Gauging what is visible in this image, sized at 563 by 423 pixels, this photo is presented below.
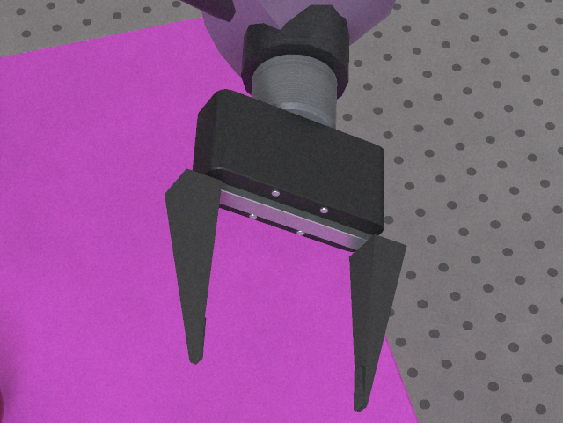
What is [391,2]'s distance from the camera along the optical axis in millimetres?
963

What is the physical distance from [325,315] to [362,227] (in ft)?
0.703

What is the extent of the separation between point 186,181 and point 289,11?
156 millimetres

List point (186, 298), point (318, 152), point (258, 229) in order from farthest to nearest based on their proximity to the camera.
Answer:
point (258, 229), point (318, 152), point (186, 298)

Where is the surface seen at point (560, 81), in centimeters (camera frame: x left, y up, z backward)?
(-42.4, 19.7, -212.4)

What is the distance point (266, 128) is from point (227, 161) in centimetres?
4.3

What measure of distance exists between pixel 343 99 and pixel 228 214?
992mm

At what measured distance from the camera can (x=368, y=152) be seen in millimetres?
895

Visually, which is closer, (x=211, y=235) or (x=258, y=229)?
(x=211, y=235)

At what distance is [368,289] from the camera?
85.4cm

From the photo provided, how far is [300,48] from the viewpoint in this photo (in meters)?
0.898

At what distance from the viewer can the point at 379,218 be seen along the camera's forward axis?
2.862 feet

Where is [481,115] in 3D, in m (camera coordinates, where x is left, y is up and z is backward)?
(-0.298, 0.144, -2.084)

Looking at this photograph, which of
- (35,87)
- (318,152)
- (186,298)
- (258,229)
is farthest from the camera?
(35,87)

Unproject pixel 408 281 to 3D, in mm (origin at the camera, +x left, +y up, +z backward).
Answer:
(-174, -96, -1917)

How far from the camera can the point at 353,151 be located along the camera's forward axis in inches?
35.01

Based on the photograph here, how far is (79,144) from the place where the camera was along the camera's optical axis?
1.164m

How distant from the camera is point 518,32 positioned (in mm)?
2179

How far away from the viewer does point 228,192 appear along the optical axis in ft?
2.752

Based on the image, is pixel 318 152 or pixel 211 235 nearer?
pixel 211 235

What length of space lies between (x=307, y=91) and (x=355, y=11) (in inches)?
3.43

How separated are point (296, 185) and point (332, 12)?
0.137 metres
